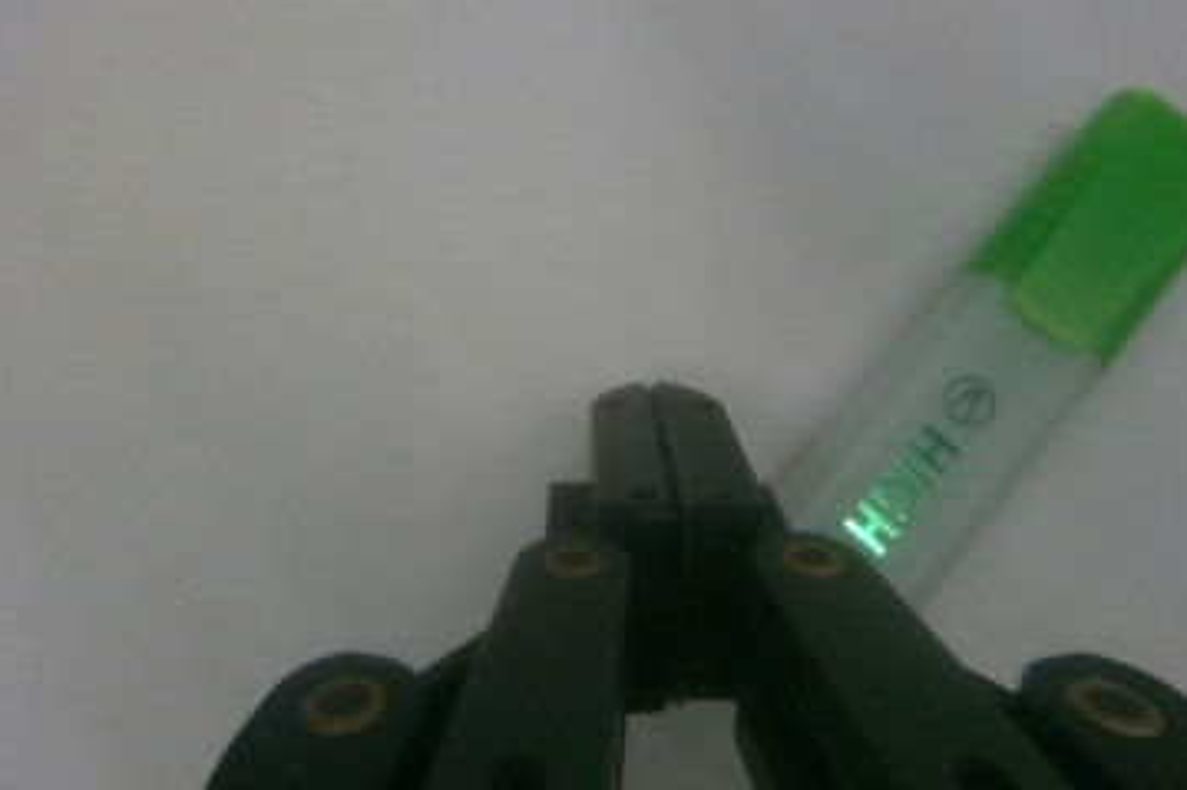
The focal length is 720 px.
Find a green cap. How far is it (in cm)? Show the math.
Pixel: (1102, 233)
Edge pixels: (1050, 170), (1178, 269)
Span in pixels = √((1178 − 1050)² + (269 − 170)²) = 162 px
True span ≈ 2.4 cm
Distance = focal length × true span ÷ span in pixels = 720 × 2.4 ÷ 162 = 10.7 cm
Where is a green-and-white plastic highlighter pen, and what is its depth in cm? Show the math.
Pixel: (914, 464)
Edge pixels: (950, 284), (1081, 391)
Span in pixels = √((1081 − 950)² + (391 − 284)²) = 169 px
True span ≈ 2.6 cm
Distance = focal length × true span ÷ span in pixels = 720 × 2.6 ÷ 169 = 11.1 cm
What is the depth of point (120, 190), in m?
0.129
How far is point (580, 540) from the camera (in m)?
0.075
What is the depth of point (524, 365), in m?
0.120
